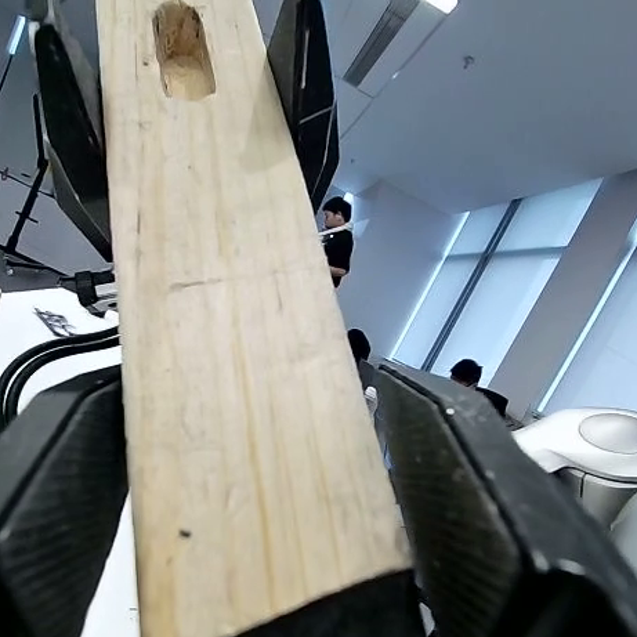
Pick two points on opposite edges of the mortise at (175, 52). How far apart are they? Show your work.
Real span ≈ 1.4 cm
Endpoints: (156, 56), (206, 46)
Apparent span = √((206 - 156)² + (56 - 46)²) = 51 px
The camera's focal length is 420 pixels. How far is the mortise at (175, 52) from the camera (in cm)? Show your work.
Depth = focal length × real span / apparent span = 420 × 1.4 / 51 = 11.5 cm
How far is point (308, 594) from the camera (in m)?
0.068
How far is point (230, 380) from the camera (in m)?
0.081
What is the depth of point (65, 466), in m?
0.061
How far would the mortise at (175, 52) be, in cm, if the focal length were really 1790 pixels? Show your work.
Depth = focal length × real span / apparent span = 1790 × 1.4 / 51 = 49.1 cm
